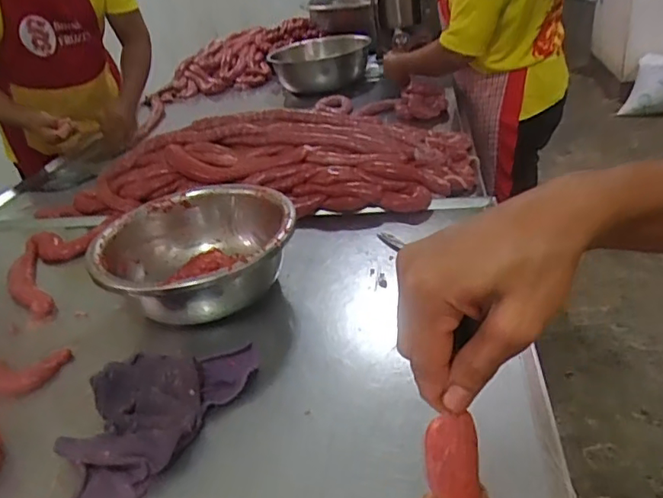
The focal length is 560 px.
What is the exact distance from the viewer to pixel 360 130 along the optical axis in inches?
41.41

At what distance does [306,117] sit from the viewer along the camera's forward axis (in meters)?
1.073

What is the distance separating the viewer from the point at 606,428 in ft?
4.928

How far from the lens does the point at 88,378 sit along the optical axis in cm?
70.2

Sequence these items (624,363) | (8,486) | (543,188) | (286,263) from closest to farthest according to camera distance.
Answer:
1. (543,188)
2. (8,486)
3. (286,263)
4. (624,363)

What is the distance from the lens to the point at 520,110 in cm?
139.6

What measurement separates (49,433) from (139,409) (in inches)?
5.03

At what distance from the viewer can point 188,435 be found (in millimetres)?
592

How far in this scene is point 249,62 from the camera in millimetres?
2006

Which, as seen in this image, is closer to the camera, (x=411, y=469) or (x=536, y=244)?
(x=536, y=244)

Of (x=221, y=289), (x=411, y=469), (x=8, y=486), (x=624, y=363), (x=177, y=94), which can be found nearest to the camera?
(x=411, y=469)

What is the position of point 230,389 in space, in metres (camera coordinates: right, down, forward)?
(-0.118, 0.164, 0.653)

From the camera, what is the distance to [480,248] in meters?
0.281

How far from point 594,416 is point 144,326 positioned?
1.311 m

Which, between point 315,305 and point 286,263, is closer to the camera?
point 315,305

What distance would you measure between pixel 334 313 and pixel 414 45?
1400 millimetres

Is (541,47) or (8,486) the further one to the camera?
(541,47)

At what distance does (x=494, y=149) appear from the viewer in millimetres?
1473

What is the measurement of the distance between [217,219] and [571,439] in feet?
3.840

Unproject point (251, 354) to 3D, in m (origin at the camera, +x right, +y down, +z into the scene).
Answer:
(-0.100, 0.131, 0.694)

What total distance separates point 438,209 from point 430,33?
1.208 m

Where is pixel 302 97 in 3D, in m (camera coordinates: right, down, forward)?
(-0.091, -0.485, 1.796)

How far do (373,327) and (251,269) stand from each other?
0.579 feet
